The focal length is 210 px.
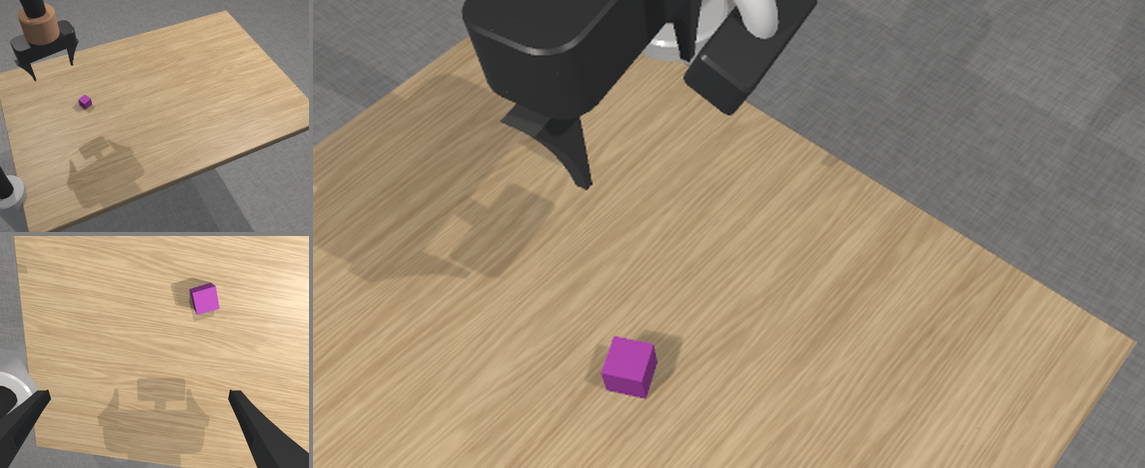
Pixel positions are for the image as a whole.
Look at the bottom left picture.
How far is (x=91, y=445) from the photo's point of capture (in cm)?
39.5

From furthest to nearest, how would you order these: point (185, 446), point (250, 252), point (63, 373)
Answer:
point (185, 446) > point (63, 373) > point (250, 252)

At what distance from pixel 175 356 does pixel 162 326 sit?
5.1 cm

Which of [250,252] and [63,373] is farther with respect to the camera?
[63,373]

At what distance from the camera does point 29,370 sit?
325 millimetres

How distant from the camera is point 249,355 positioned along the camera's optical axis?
0.302m

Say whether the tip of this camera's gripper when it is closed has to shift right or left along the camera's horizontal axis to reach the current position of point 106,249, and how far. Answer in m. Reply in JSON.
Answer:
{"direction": "left", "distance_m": 0.049}

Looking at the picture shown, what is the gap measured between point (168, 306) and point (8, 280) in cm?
100.9

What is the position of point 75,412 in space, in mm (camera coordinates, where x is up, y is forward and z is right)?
(-104, 360, -135)

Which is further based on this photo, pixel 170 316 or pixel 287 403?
pixel 287 403

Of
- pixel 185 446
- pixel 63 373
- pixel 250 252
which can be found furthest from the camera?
pixel 185 446

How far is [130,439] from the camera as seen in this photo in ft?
1.264

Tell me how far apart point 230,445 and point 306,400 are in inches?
5.86

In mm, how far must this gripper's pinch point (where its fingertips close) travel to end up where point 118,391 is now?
237

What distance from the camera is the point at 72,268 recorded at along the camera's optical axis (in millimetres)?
257

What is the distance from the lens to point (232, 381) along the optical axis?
323 mm

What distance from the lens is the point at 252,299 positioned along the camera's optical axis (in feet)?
0.876

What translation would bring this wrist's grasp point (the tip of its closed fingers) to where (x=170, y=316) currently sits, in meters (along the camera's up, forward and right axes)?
(0.070, 0.171, 0.030)

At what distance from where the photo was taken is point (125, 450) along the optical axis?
1.309 ft

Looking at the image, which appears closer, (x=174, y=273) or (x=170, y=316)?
(x=174, y=273)

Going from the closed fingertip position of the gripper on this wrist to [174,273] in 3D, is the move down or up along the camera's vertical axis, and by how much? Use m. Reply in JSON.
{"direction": "up", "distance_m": 0.118}

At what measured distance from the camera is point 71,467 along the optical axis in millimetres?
1541

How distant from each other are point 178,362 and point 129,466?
57.93 inches

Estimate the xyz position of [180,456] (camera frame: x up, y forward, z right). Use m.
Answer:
(-0.199, 0.401, 0.049)

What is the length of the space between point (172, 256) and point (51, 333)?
0.638 ft

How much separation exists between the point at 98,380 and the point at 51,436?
161 millimetres

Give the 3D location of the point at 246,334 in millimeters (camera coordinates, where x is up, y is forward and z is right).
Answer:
(24, 288, 127)
